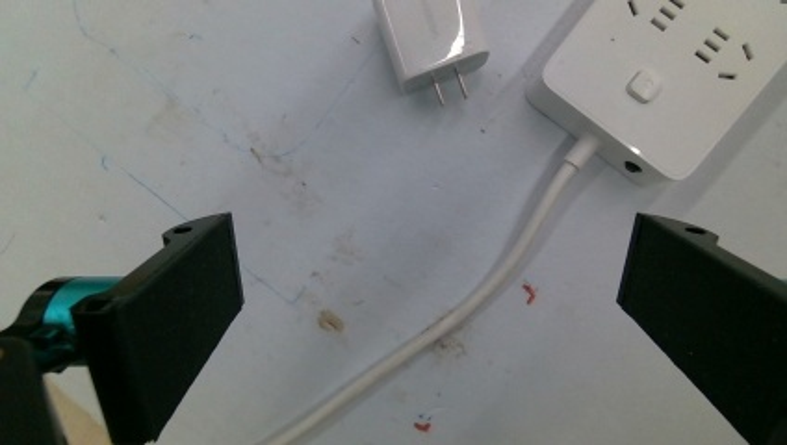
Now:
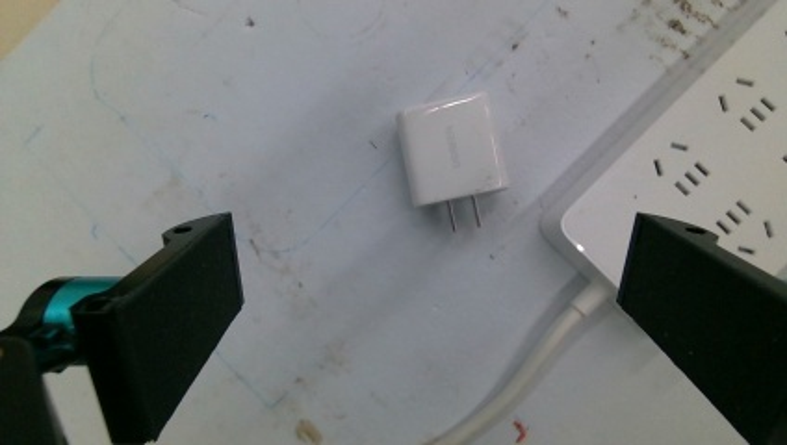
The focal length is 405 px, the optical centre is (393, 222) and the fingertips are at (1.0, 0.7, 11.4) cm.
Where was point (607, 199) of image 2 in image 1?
[586, 46]
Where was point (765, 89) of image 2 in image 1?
out of view
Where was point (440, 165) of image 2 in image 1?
[419, 38]
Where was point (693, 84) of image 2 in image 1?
out of view
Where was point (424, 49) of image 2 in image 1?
out of view
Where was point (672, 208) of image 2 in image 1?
[652, 46]
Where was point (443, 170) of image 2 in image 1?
[422, 42]
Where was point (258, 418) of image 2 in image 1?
[282, 314]
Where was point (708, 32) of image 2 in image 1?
out of view
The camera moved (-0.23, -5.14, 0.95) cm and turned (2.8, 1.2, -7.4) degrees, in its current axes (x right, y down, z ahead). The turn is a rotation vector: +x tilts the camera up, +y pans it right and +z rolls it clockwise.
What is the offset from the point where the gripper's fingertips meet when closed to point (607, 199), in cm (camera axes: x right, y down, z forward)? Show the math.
In image 1: (586, 46)
Lens distortion: small
Corrected for the turn = (586, 46) rotated by (-2.8, -1.2, 7.4) degrees = (591, 95)
Parallax in y = 95 − 199 = -104 px
Pixels from centre = 95 − 222 = -127 px
Depth = (focal length × move down − pixels from centre × move ahead) / parallax = (405 × (-5.14) − (-127) × 0.95) / (-104) = (-2081.7 − (-120.65)) / (-104) = -1961.05 / (-104) = 18.9 cm
Right of the camera = (x − centre x) × depth / focal length = (607 − 393) × 18.9 / 405 = 10.0 cm
Down from the camera = (y − centre y) × depth / focal length = (199 − 222) × 18.9 / 405 = -1.1 cm
From the fingertips = (right, down, depth) − fingertips = (10.0, -1.1, 18.9) − (1.0, 0.7, 11.4) = (9.0, -1.8, 7.5) cm
Between the fingers? no
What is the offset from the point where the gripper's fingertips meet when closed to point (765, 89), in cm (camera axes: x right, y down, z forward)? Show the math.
In image 1: out of view, so can't triangulate
Estimated depth ≈ 18.5 cm
Right of the camera ≈ 17.2 cm
Down from the camera ≈ -6.1 cm
From the fingertips = (right, down, depth) − fingertips = (17.2, -6.1, 18.5) − (1.0, 0.7, 11.4) = (16.2, -6.8, 7.1) cm
Between the fingers? no
